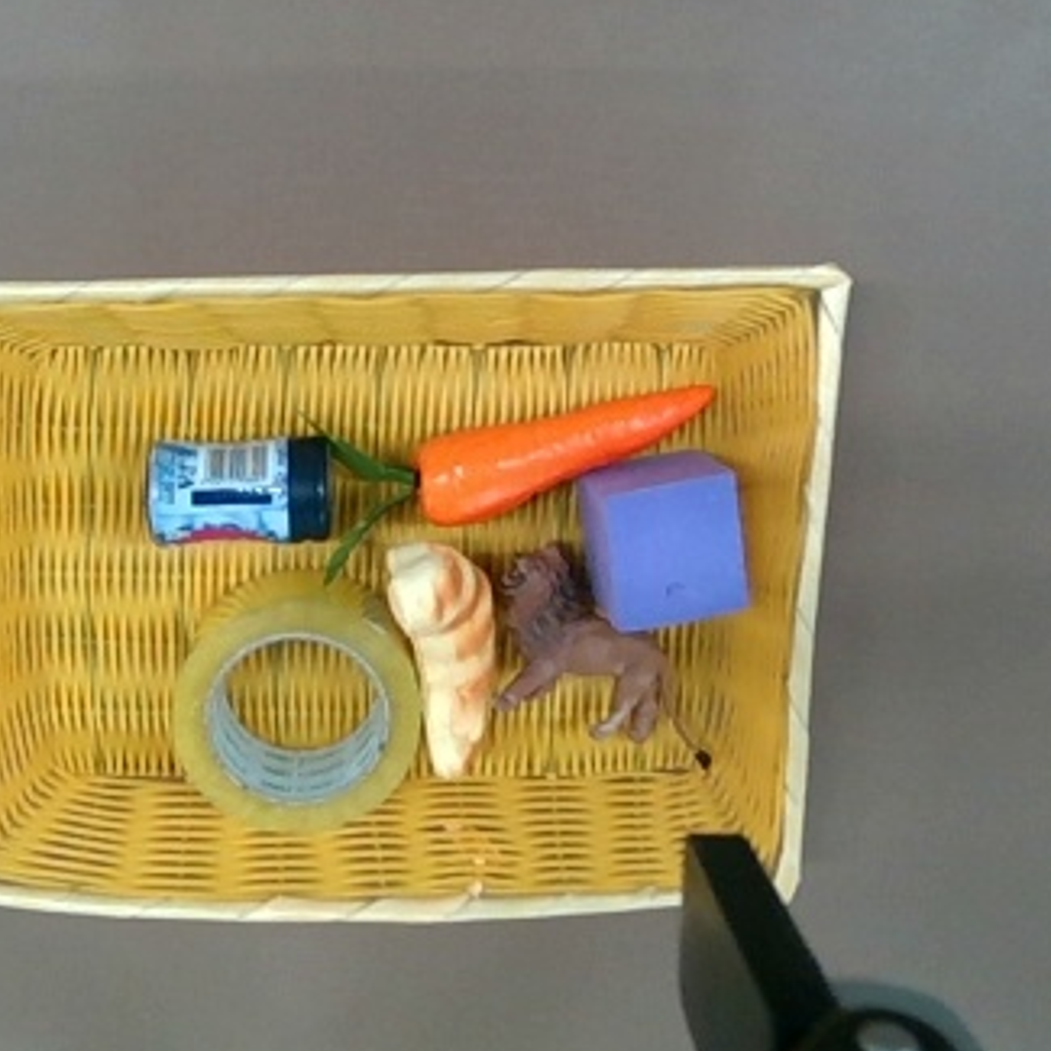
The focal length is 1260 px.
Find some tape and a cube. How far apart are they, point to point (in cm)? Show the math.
Tape: pixel (276, 787), depth ≈ 57.3 cm
Cube: pixel (664, 528), depth ≈ 53.5 cm
Difference in the image plane ≈ 20.9 cm
Depth difference = 57.3 - 53.5 = 3.8 cm
Total distance = sqrt(difference in the image plane^2 + depth difference^2) = sqrt(20.9^2 + 3.8^2) = 21.2 cm
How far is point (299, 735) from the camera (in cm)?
61.0
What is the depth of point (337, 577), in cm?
59.0
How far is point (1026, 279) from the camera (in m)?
0.577
